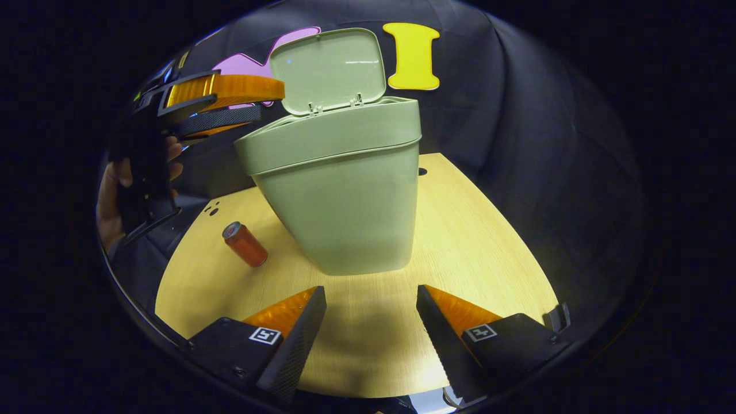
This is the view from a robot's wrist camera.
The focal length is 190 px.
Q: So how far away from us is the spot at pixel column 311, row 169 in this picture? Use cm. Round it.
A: 16 cm, roughly.
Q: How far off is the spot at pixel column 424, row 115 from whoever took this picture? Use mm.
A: Roughly 486 mm from the viewpoint.
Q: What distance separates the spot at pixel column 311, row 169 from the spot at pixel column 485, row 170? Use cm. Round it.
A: Just about 71 cm.
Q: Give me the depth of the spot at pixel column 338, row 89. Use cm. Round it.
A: About 25 cm.
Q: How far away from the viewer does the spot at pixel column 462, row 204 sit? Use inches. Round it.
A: Estimated at 16 in.
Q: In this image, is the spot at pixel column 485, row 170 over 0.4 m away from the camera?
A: Yes.
